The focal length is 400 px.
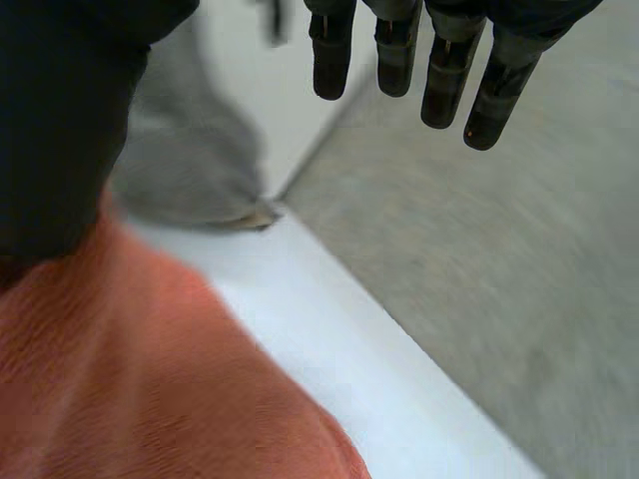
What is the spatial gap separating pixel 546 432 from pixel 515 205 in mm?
322

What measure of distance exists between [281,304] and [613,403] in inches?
16.98

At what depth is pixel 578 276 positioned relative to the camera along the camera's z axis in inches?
21.11

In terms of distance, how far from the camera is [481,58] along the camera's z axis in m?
0.699

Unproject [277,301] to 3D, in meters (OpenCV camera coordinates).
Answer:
(-0.043, 0.072, 0.432)

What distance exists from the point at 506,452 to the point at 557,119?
48.4 centimetres

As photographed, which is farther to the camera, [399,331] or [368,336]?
[399,331]

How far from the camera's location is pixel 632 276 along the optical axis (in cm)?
50.1

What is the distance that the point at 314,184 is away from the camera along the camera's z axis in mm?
872

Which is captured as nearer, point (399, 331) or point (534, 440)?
point (534, 440)

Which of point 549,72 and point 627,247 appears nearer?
point 627,247

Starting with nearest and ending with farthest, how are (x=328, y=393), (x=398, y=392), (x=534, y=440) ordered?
(x=328, y=393)
(x=398, y=392)
(x=534, y=440)

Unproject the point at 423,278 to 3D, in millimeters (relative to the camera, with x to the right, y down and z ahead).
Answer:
(183, 73, 670)

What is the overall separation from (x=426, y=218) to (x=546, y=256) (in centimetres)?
19.8

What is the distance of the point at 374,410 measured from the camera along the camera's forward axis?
0.365 metres

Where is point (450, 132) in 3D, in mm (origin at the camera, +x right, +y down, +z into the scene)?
(241, -186, 702)

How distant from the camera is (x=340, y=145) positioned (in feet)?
2.797

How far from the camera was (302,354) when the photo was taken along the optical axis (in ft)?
1.210

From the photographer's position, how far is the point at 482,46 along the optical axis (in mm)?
703

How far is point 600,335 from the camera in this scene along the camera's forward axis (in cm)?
50.7

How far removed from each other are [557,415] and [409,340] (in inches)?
8.63

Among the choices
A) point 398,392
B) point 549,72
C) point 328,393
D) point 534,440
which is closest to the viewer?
point 328,393

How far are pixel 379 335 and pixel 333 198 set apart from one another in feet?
1.159
